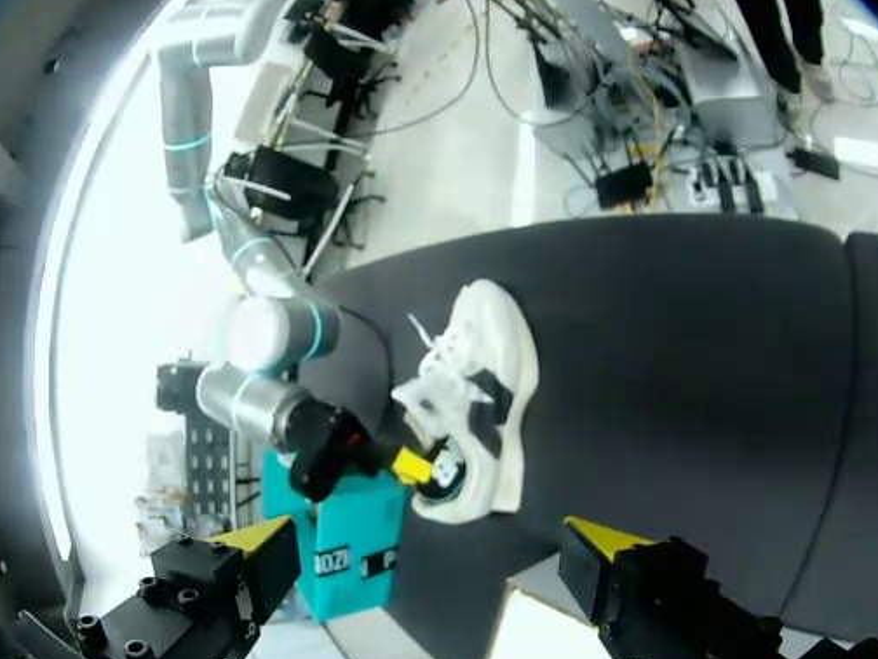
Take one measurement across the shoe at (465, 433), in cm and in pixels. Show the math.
Real size ≈ 27.7 cm
Edge pixels: (465, 286), (465, 522)
Size in the image = 522 - 286 = 236 px
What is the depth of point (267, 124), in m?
2.632
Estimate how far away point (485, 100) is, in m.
1.585
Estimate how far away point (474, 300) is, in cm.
42.1
